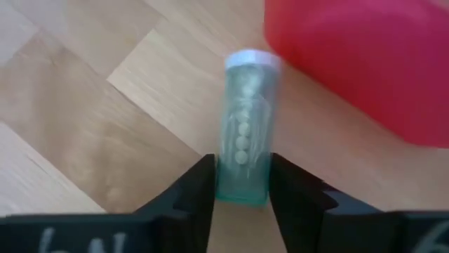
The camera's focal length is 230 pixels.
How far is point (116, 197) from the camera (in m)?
0.11
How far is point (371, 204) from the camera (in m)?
0.11
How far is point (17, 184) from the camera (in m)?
0.11
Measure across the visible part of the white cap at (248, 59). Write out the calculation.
Physical size ~ 2.8 cm
Edge pixels: (227, 58), (280, 61)
Apparent size = sqrt((280 - 227)**2 + (61 - 58)**2) = 53 px
